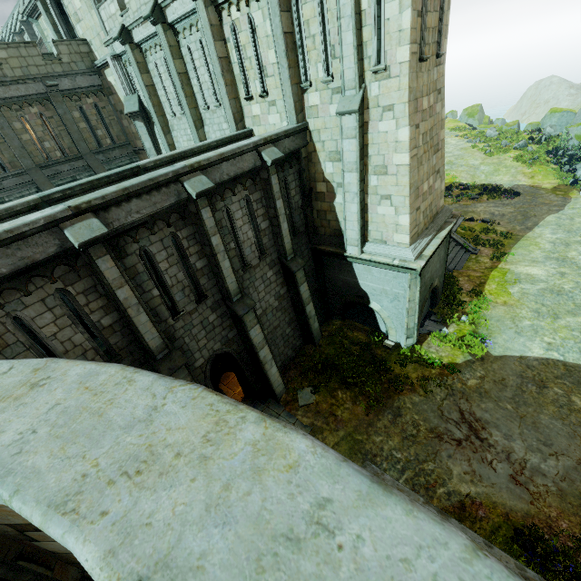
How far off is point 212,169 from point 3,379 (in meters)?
8.30

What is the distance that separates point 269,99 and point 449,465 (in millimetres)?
15751

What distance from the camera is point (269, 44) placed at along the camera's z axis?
11008 mm

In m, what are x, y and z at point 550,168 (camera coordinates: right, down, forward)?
(25.89, -12.16, 28.92)

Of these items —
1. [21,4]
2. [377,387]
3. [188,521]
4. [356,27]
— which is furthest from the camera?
[21,4]

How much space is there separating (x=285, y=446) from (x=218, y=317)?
10.0 metres

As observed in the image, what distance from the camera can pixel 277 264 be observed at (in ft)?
42.2

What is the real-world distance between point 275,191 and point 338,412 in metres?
9.45

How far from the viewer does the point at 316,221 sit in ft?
45.4

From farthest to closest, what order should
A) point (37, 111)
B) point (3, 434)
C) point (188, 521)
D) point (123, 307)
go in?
1. point (37, 111)
2. point (123, 307)
3. point (3, 434)
4. point (188, 521)

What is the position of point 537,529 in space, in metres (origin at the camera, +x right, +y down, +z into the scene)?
(7.18, 6.94, 8.43)

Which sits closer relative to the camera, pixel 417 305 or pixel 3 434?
pixel 3 434

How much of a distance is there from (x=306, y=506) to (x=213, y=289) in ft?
32.5

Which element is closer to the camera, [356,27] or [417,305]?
[356,27]

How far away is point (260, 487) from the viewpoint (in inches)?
47.9

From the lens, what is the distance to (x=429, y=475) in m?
10.0

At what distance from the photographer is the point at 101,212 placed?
7.12 m

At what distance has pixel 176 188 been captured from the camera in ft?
27.5

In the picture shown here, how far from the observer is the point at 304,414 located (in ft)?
41.4

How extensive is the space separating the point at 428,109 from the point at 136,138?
19.0 m

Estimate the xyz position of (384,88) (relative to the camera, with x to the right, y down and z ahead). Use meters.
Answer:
(3.04, -6.55, 9.41)

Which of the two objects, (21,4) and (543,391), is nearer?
(543,391)

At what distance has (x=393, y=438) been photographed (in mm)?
11250
